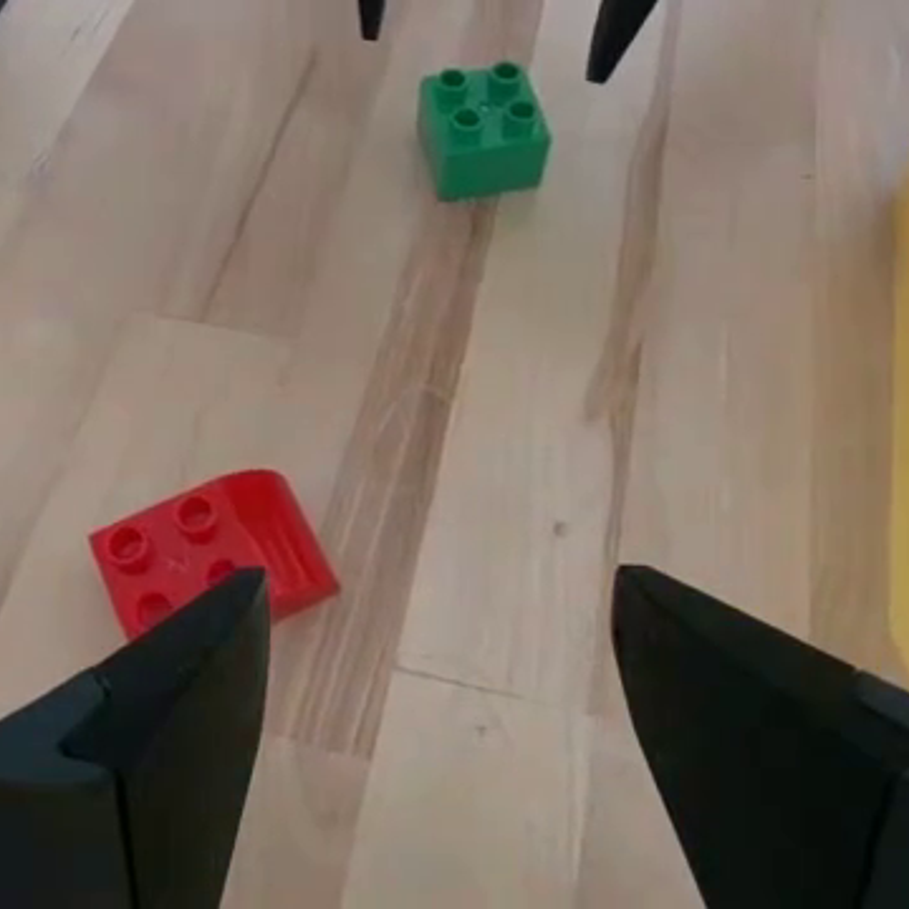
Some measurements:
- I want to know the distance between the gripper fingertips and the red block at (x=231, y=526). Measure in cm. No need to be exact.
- About 8 centimetres from the red block at (x=231, y=526).
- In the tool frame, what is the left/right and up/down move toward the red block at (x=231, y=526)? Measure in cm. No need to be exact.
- To center the red block at (x=231, y=526) on the tool axis, the gripper moves 4 centimetres to the left and 2 centimetres down.
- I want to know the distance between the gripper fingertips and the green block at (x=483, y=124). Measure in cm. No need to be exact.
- About 16 centimetres from the green block at (x=483, y=124).
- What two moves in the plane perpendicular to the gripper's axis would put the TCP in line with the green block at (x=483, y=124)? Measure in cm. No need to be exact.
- Move 2 centimetres to the right and 6 centimetres up.
